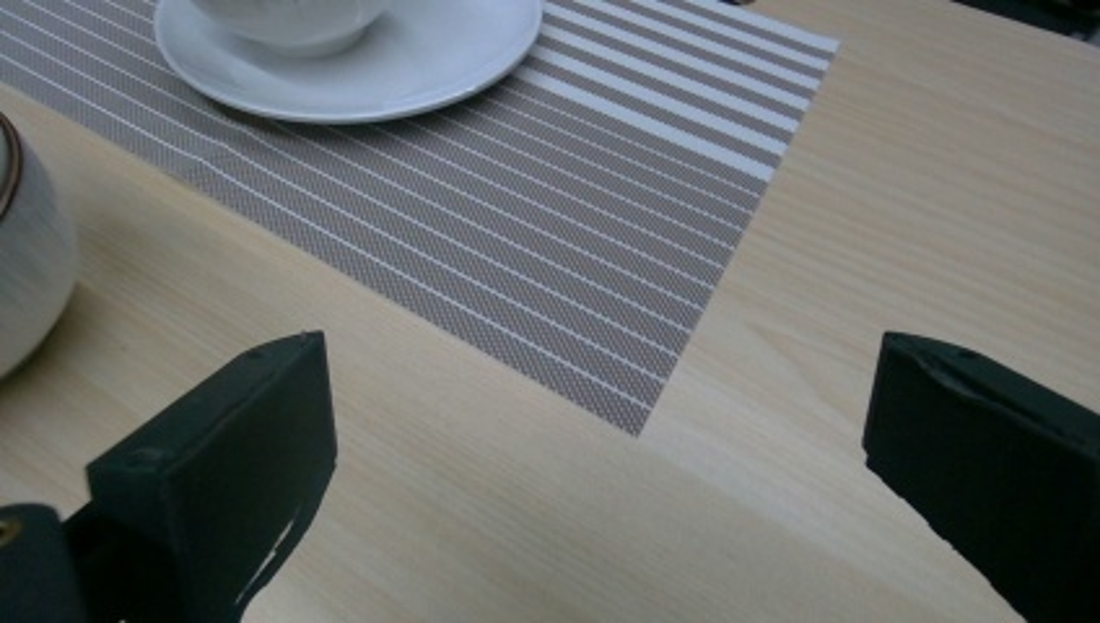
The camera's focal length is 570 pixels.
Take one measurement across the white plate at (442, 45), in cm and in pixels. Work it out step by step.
True size ≈ 16.9 cm
Edges: (167, 61), (520, 61)
Size in pixels = 520 - 167 = 353 px
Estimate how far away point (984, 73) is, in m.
0.344
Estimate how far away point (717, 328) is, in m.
0.225
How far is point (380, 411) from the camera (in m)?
0.196
